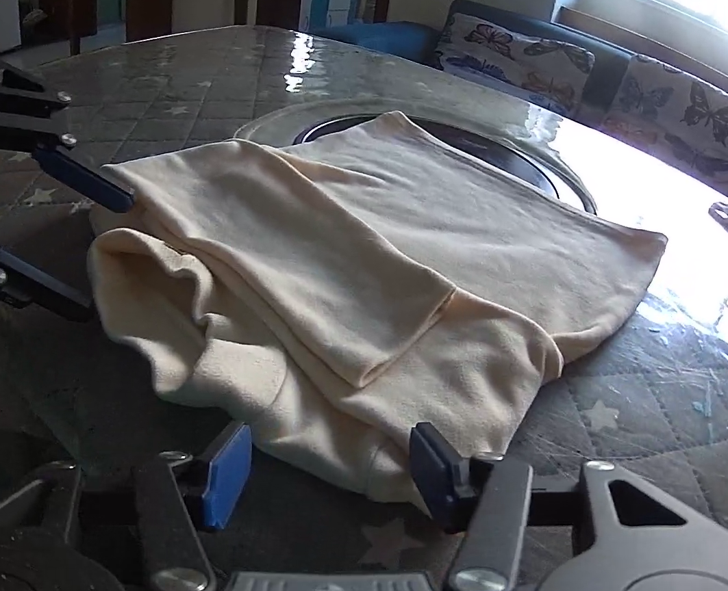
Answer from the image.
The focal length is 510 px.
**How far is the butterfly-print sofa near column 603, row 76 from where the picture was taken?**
The depth is 65.7 inches.

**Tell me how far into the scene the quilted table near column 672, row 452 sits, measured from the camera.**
I'd say 8.2 inches.

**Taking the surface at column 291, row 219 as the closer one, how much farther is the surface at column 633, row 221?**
5.2 inches more distance.

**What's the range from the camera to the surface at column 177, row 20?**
112.1 inches.

